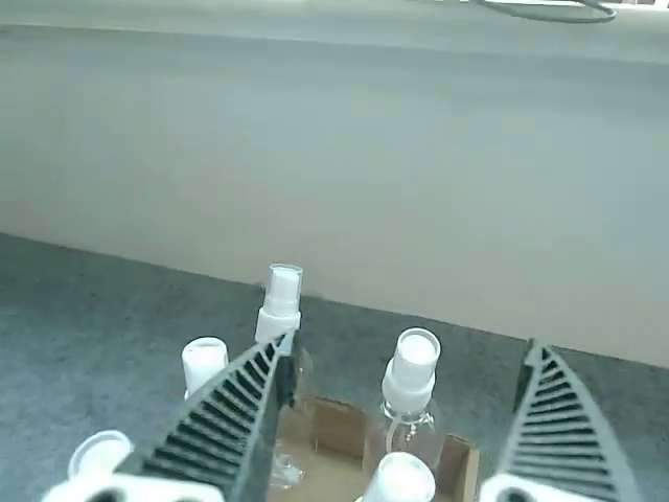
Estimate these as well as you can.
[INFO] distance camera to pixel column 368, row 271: 440 mm
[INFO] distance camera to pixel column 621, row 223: 349 mm
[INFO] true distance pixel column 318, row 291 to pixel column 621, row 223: 267 mm
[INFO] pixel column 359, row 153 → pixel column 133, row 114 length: 221 mm
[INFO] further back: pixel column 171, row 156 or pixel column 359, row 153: pixel column 171, row 156
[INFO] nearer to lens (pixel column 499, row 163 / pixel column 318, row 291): pixel column 499, row 163
